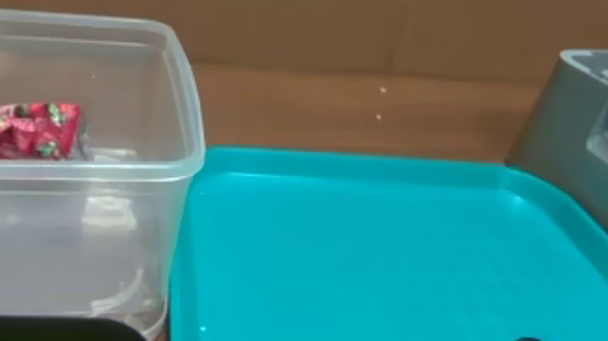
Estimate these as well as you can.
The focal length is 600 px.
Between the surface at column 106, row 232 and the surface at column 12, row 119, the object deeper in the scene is the surface at column 12, row 119.
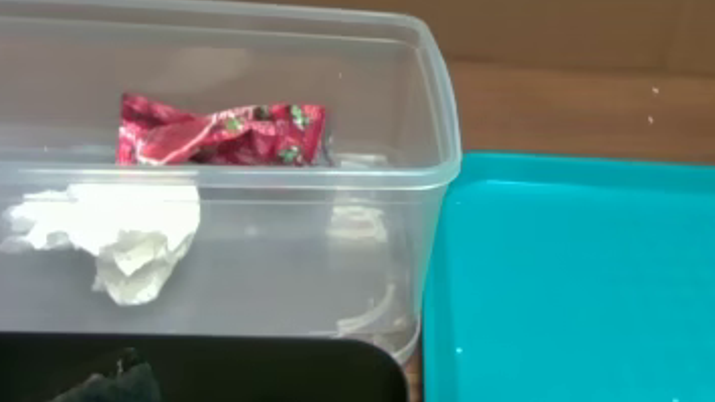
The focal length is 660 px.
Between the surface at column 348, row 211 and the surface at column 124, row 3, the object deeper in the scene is the surface at column 124, row 3.
